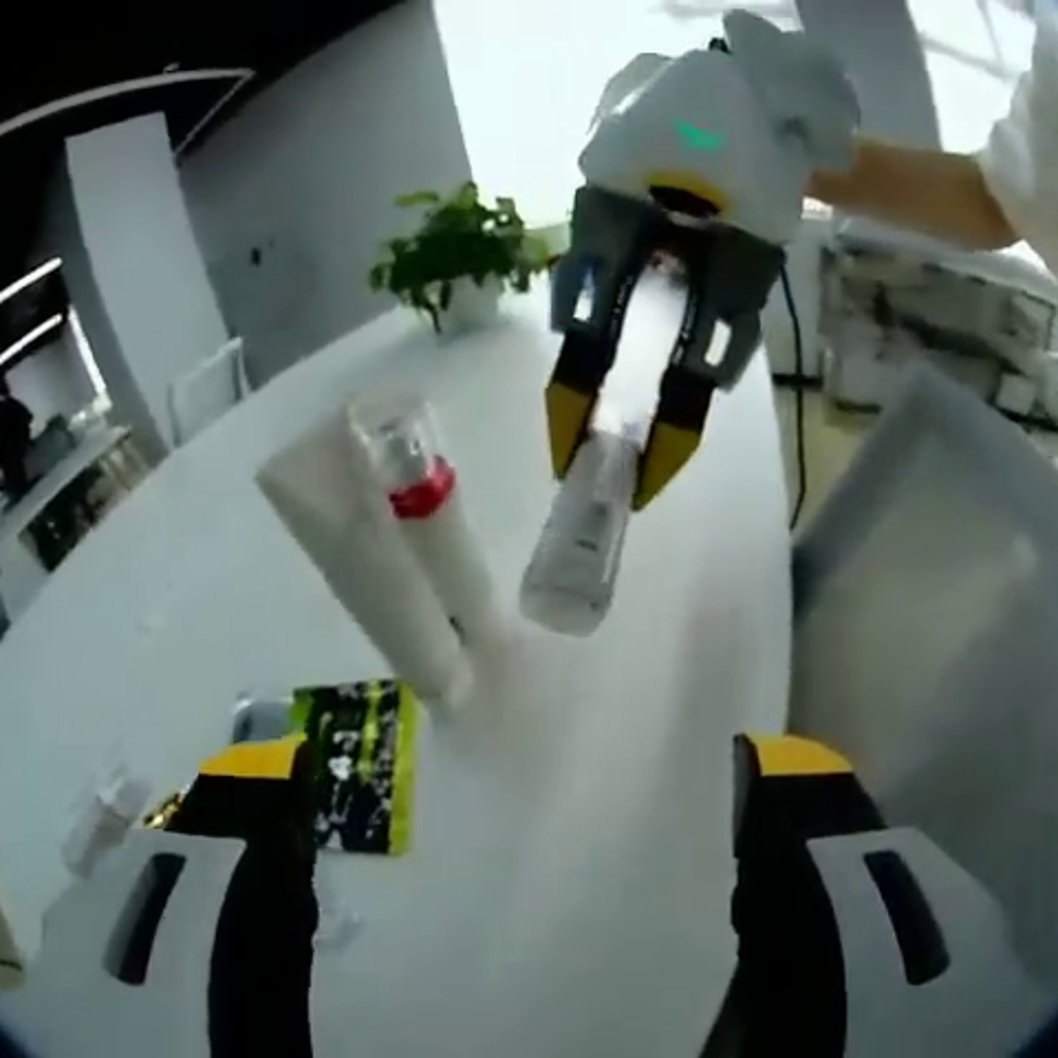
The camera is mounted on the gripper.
<question>Which object has less sideways clearance from the picture's right border, the white tube at pixel (318, 483) or the white bottle at pixel (567, 585)?</question>
<answer>the white bottle</answer>
<question>If the image is given a quarter turn counterclockwise, would the white bottle at pixel (567, 585) end up above or below the white tube at pixel (318, 483)?</question>
<answer>above</answer>
<question>Assuming the potted plant at pixel (468, 252) and the white bottle at pixel (567, 585) were identical in real size, which would cover more pixels, the white bottle at pixel (567, 585) or the potted plant at pixel (468, 252)?</question>
<answer>the white bottle</answer>
<question>When rendering a z-buffer whose values increase with distance from the camera, which has the larger value, the white bottle at pixel (567, 585) or the potted plant at pixel (468, 252)?</question>
<answer>the potted plant</answer>
